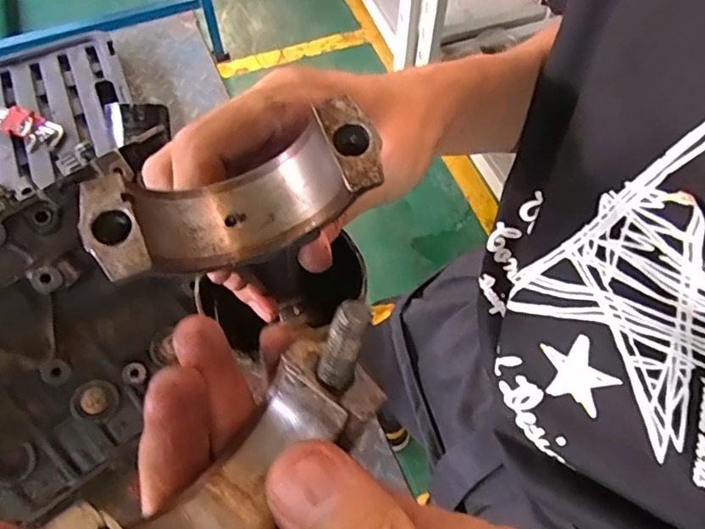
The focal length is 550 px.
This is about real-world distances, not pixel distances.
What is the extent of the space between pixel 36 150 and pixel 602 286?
89.6 centimetres

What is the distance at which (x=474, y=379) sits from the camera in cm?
42.7

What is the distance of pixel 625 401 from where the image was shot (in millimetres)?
274

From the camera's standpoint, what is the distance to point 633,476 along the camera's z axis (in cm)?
27.9

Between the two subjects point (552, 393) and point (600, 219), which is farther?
point (552, 393)

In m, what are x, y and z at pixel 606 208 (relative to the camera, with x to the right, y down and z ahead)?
(0.115, -0.025, 0.248)

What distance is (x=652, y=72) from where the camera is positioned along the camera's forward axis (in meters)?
0.228

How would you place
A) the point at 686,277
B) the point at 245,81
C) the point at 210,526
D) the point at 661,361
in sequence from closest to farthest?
the point at 210,526 < the point at 686,277 < the point at 661,361 < the point at 245,81

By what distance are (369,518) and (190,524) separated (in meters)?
0.039

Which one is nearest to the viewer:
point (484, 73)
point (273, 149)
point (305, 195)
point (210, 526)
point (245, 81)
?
point (210, 526)

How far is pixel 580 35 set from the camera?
0.294 m

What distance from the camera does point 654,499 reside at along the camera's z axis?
0.896 ft

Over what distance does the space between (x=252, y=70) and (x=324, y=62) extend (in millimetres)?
280

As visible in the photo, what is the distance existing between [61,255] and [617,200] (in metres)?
0.461

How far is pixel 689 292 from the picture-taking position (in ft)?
0.727

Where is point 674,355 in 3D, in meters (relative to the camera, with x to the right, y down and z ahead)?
(0.143, 0.040, 0.242)

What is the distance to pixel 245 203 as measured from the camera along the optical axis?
163 mm

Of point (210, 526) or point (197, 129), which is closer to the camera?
point (210, 526)

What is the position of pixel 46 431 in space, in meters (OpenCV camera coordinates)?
(-0.329, 0.179, 0.587)

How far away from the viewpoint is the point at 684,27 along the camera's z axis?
0.217 metres

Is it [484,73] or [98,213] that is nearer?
[98,213]

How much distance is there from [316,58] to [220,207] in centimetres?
195.3

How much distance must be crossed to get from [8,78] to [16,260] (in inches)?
27.12
